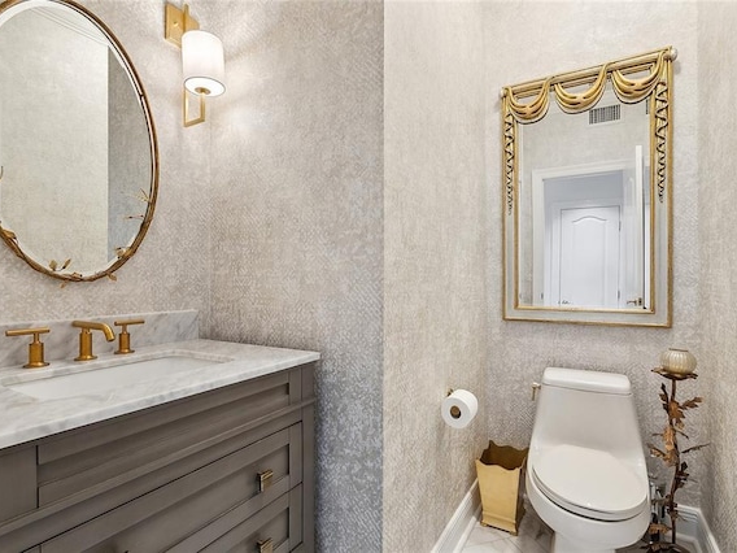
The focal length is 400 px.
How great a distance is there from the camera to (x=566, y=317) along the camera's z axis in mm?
2058

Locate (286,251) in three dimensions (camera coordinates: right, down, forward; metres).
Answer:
(-0.29, -0.09, 1.46)

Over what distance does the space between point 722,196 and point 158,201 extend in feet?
7.08

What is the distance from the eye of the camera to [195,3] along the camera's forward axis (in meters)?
1.64

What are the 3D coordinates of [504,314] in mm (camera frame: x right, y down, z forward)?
(746, 210, 2208)

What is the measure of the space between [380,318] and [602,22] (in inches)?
77.2

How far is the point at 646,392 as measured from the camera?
6.26 ft

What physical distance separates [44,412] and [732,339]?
2.02 meters

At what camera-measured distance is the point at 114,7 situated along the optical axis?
1.39m

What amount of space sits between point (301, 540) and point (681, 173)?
218 centimetres

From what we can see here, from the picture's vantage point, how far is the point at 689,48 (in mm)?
1826

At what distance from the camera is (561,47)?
210 centimetres

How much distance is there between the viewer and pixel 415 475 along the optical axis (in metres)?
1.45

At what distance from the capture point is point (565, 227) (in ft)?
6.78

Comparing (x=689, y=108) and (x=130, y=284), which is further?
(x=689, y=108)

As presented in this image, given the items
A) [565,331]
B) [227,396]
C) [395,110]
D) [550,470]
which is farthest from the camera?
[565,331]

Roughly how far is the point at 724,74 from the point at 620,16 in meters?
0.70

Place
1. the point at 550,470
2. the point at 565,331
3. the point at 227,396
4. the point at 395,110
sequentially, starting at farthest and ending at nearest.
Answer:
the point at 565,331 > the point at 550,470 > the point at 395,110 > the point at 227,396

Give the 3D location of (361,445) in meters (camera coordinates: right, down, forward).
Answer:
(-0.02, 0.54, 1.29)

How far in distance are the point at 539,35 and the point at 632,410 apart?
1.94 meters

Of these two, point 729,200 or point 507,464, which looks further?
point 507,464

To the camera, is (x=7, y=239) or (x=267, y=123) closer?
(x=7, y=239)

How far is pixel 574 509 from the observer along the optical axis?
1.41 meters
